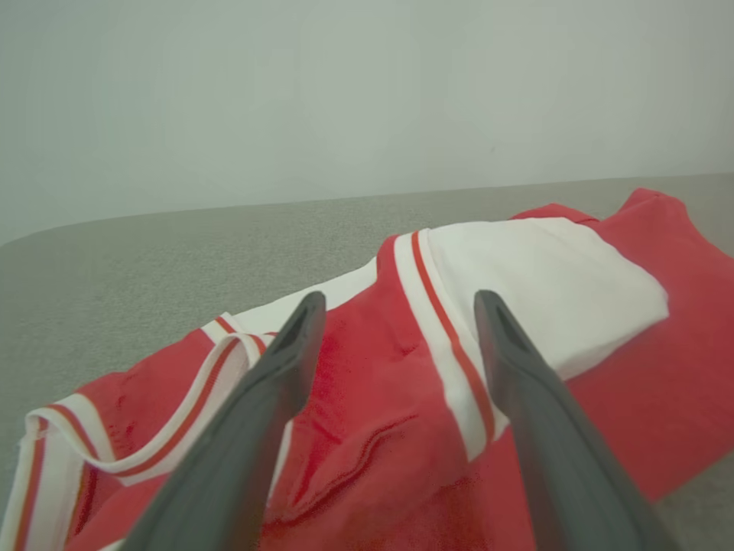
the depth at the spot at pixel (523, 90)? Report lengths in inches. Just the number.
20.2
How far from the camera would you say the spot at pixel (228, 47) is? Report lengths in inches. Just the number.
18.4
Camera-wise, the spot at pixel (111, 58) or the spot at pixel (117, 205), which is closer?
spot at pixel (111, 58)
The spot at pixel (502, 174): how much farther than the spot at pixel (177, 370)? Report lengths in inches. Just the number.
15.3
please estimate depth for the spot at pixel (27, 50)
Report lengths in inches. Just the number.
17.7
Could you work out the distance between the spot at pixel (177, 370) and the spot at pixel (523, 90)? Report lengths in inches. Just the number.
21.7
what's the real distance the spot at pixel (117, 205) to the spot at pixel (502, 174)
Report lengths in inches. Just the number.
22.6
